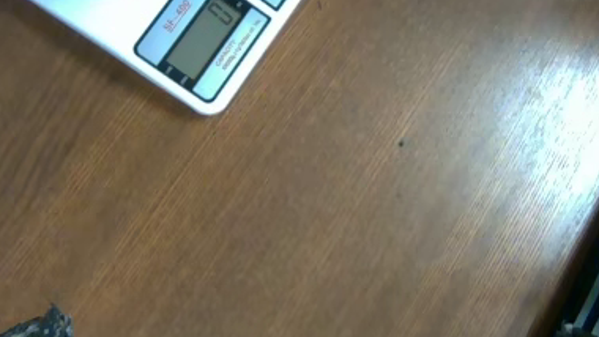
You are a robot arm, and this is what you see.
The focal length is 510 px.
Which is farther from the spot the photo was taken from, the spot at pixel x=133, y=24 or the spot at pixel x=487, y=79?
spot at pixel x=487, y=79
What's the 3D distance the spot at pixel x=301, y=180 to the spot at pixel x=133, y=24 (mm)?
138
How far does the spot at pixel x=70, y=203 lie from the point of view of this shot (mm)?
311
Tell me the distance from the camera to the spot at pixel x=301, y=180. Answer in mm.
328
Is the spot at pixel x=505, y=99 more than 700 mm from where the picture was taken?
No
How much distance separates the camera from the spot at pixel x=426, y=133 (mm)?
342
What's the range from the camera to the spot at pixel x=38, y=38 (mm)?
321
